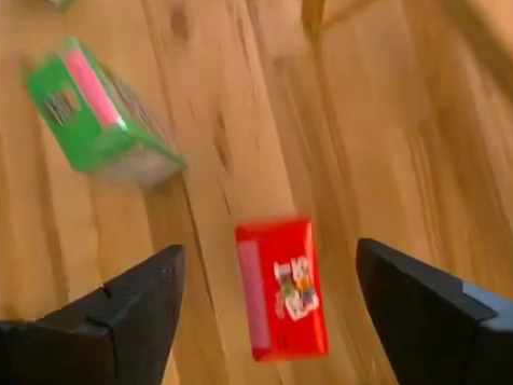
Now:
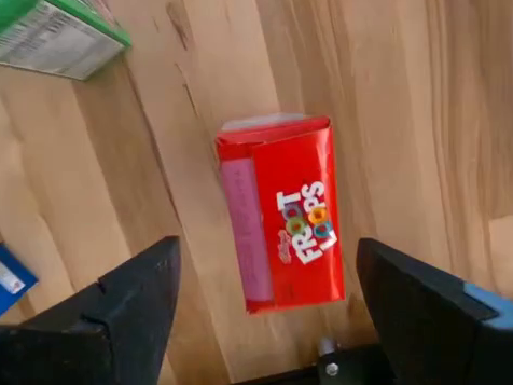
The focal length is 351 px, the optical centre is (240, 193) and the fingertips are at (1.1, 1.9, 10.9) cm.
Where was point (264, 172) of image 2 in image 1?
[265, 248]
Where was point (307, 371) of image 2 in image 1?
out of view
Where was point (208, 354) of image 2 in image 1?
out of view
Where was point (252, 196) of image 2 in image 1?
[257, 267]
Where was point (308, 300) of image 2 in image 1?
[299, 350]
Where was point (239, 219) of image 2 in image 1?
[248, 284]
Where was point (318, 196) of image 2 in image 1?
[304, 268]
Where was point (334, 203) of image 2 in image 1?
[316, 275]
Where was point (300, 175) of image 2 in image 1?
[290, 251]
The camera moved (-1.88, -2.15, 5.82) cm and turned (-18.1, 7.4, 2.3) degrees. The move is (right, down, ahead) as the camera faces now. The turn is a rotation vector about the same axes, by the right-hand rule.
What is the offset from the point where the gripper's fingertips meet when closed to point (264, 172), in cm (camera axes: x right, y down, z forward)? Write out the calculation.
In image 1: (265, 248)
Lens distortion: small
Corrected for the turn = (265, 248) rotated by (18.1, -7.4, -2.3) degrees = (219, 136)
Disparity in x = 219 − 264 = -45 px
Pixels from centre = 219 − 240 = -21 px
Depth = (focal length × move right − pixels from centre × move ahead) ÷ disparity = (351 × (-1.88) − (-21) × 5.82) ÷ (-45) = (-659.88 − (-122.22)) ÷ (-45) = -537.66 ÷ (-45) = 11.9 cm
Right of the camera = (x − centre x) × depth ÷ focal length = (264 − 240) × 11.9 ÷ 351 = 0.8 cm
Down from the camera = (y − centre y) × depth ÷ focal length = (172 − 193) × 11.9 ÷ 351 = -0.7 cm
From the fingertips = (right, down, depth) − fingertips = (0.8, -0.7, 11.9) − (1.1, 1.9, 10.9) = (-0.3, -2.6, 1.0) cm
Between the fingers? no
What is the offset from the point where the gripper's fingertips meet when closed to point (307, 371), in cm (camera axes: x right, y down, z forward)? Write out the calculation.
In image 1: out of view, so can't triangulate
Depth by eye ≈ 28.0 cm
Right of the camera = (x − centre x) × depth ÷ focal length = (307 − 240) × 28.0 ÷ 351 = 5.3 cm
Down from the camera = (y − centre y) × depth ÷ focal length = (371 − 193) × 28.0 ÷ 351 = 14.2 cm
From the fingertips = (right, down, depth) − fingertips = (5.3, 14.2, 28.0) − (1.1, 1.9, 10.9) = (4.2, 12.3, 17.1) cm
Between the fingers? no
